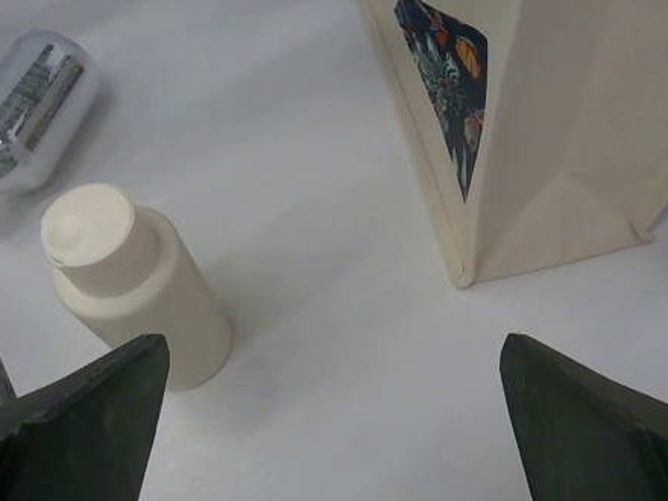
The 3D distance between the beige bottle seen at 135,289 and the spot at 307,125 comes to twenty-six centimetres.
The distance between the camera and the beige bottle seen at 135,289 comes out to thirty centimetres.
The direct distance between the spot at 299,359 and the spot at 214,114 works out to twenty-four centimetres.
The nearer to the camera, of the spot at 307,125 and the spot at 299,359, is the spot at 299,359.
Ranking the spot at 407,261 and the spot at 85,41 by depth, the farther comes out as the spot at 85,41.
Along the camera's viewing axis, the spot at 214,114 is fifty-two centimetres out.
